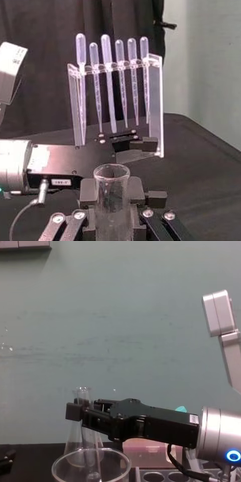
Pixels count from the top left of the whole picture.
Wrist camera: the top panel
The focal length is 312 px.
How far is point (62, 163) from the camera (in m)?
0.345
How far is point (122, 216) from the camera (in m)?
0.147
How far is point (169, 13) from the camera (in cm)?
140.7
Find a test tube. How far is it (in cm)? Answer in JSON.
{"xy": [111, 185], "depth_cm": 14.8}
